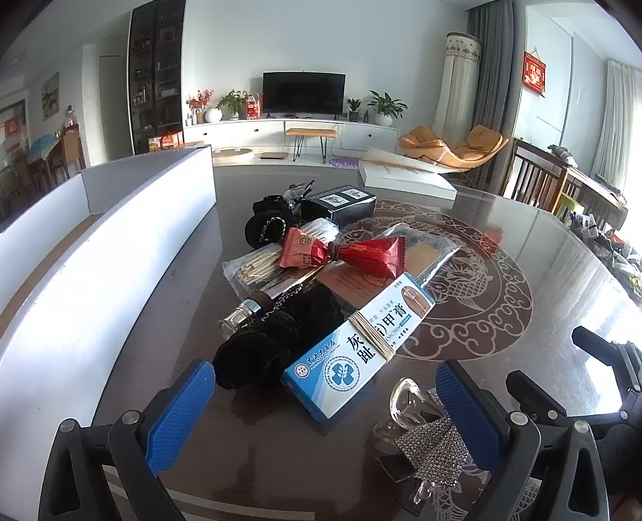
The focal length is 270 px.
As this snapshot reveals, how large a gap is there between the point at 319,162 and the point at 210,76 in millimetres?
1712

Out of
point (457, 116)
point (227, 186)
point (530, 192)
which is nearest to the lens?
point (227, 186)

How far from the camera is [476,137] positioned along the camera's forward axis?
6.370 ft

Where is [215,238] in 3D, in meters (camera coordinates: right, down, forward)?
(-0.141, -0.031, 0.336)

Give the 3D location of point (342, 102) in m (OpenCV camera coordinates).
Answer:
(0.223, -1.715, 2.495)

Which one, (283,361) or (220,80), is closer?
(283,361)

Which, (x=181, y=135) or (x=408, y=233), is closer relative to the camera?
(x=408, y=233)

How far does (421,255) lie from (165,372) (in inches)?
11.72

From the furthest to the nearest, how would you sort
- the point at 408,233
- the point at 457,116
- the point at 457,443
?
the point at 457,116, the point at 408,233, the point at 457,443

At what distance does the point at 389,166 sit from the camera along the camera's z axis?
0.576m

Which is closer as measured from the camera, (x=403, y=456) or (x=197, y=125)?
(x=403, y=456)

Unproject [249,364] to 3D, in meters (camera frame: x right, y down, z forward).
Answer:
(-0.044, 0.063, 0.149)

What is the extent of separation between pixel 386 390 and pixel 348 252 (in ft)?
0.447

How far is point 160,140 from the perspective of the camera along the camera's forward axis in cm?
230.2

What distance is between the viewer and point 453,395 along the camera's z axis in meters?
0.081

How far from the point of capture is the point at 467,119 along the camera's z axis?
2181mm

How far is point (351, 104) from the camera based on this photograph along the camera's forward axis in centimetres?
250.4

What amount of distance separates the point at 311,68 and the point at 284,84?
0.342 meters

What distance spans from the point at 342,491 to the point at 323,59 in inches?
124.14

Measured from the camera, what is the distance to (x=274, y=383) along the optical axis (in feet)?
0.589

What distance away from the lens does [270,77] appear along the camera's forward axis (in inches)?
91.34

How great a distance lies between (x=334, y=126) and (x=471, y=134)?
1384 millimetres

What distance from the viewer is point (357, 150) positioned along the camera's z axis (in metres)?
2.671
